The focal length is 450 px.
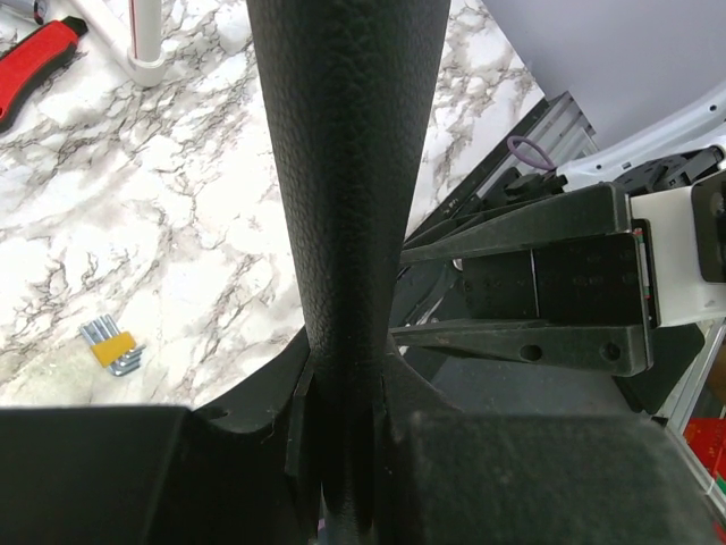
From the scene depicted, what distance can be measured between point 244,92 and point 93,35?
0.156 metres

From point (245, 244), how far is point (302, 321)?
0.108 metres

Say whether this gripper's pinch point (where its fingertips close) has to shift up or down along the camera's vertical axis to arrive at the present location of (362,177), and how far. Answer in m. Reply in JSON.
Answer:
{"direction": "up", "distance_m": 0.031}

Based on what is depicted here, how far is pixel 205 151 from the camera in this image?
1.601 ft

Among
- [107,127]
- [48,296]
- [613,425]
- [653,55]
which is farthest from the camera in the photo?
[653,55]

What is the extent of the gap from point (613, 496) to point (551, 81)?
2.868ft

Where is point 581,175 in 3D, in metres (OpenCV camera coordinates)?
(0.242, -0.115, 0.495)

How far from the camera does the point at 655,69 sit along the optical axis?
0.663 m

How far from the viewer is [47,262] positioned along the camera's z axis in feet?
1.343

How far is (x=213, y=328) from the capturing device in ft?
1.536

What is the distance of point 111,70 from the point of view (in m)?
0.455

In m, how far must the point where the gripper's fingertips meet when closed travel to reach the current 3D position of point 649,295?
0.140

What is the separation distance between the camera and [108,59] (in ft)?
1.493

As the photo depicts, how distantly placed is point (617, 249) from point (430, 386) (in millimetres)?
145

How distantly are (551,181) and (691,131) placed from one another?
0.445 feet

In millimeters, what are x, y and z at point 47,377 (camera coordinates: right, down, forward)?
(-289, 90, 398)

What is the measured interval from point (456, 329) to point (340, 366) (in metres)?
0.140

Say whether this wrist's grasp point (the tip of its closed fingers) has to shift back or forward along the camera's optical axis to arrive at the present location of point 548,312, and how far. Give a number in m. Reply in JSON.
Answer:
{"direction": "forward", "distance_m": 0.073}

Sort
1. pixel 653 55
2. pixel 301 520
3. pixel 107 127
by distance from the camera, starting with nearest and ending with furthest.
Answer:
1. pixel 301 520
2. pixel 107 127
3. pixel 653 55

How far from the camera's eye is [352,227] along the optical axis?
5.9cm

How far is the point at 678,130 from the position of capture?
443 mm

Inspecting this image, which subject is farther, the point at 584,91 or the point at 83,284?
the point at 584,91

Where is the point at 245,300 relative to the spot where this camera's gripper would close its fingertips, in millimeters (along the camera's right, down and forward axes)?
(-126, 6, 338)

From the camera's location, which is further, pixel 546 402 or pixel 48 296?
pixel 546 402

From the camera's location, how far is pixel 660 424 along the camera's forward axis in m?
0.748

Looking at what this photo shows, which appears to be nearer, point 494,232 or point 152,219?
point 494,232

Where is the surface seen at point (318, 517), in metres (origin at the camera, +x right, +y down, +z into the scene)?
(-0.012, 0.058, 0.107)
